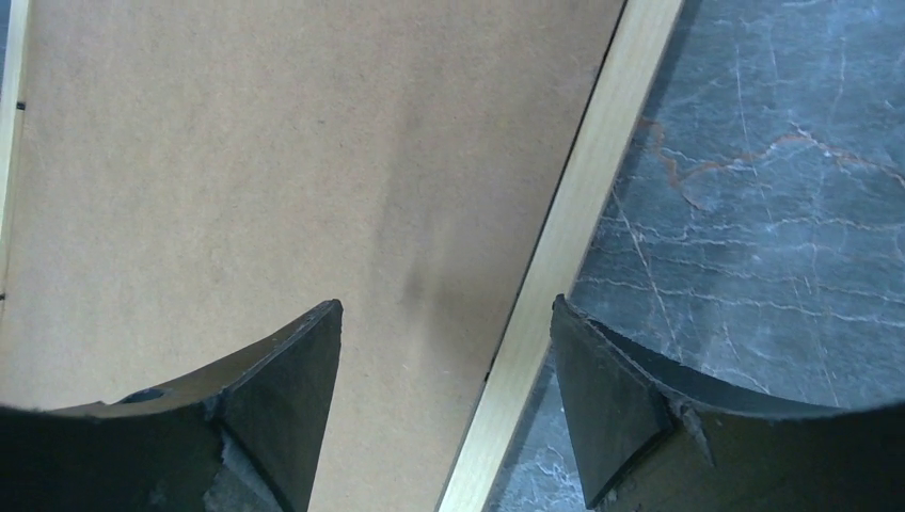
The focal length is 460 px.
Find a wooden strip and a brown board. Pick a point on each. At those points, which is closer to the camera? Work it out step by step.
Wooden strip: at (646, 24), depth ≈ 14.5 cm
Brown board: at (290, 154), depth ≈ 19.8 cm
Comparison: 14.5 < 19.8
Closer to the camera: wooden strip
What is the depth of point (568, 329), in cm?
12.5
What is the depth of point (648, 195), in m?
0.156
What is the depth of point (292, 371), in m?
0.100
